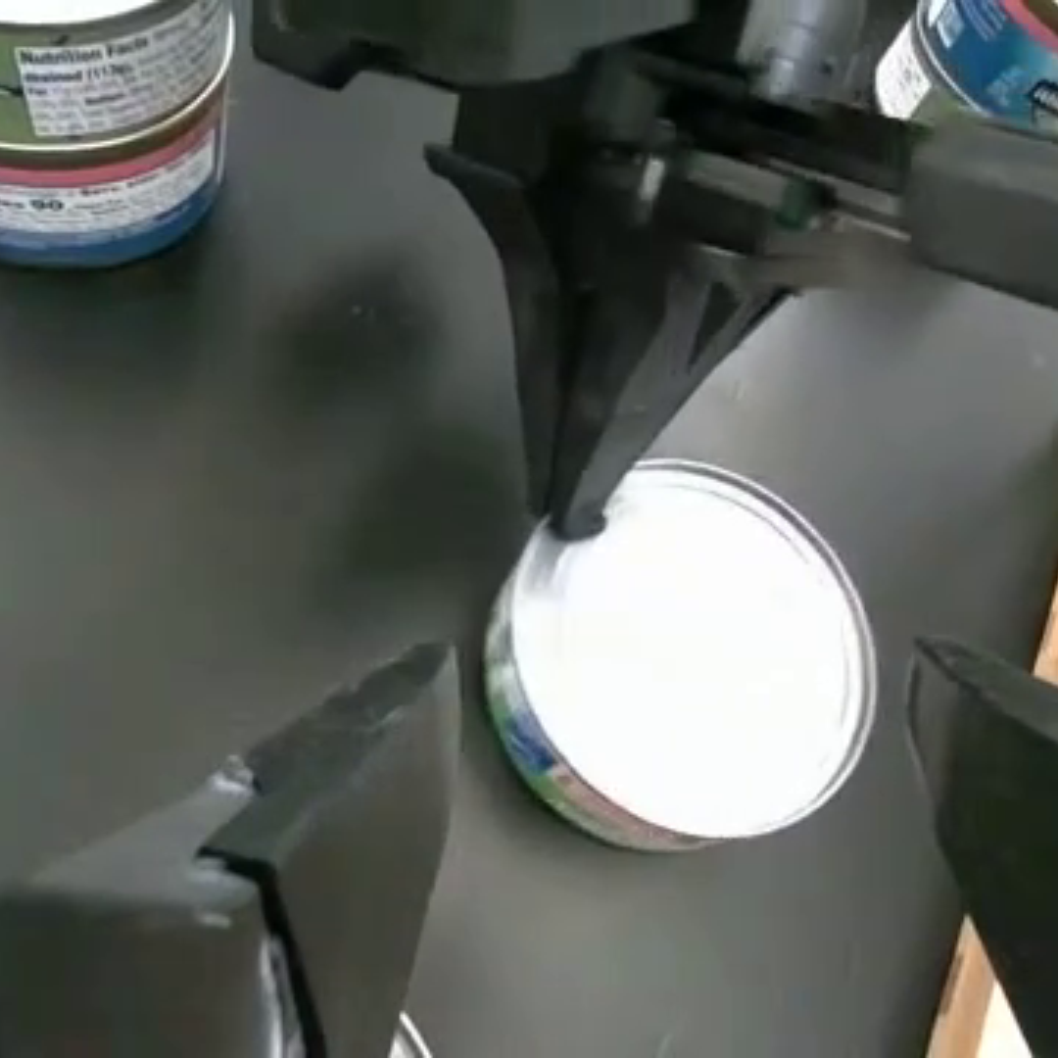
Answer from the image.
<question>Width across the green-labelled tin located at x=689, y=653, please.</question>
<answer>9.2 cm</answer>
<question>What distance is the green-labelled tin located at x=689, y=653 from the camera at?</question>
<answer>21.3 cm</answer>
